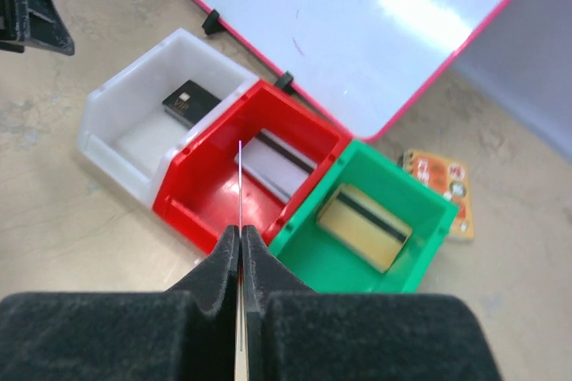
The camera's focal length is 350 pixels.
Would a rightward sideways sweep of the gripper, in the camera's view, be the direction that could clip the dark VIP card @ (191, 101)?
no
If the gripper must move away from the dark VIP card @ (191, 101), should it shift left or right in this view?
right
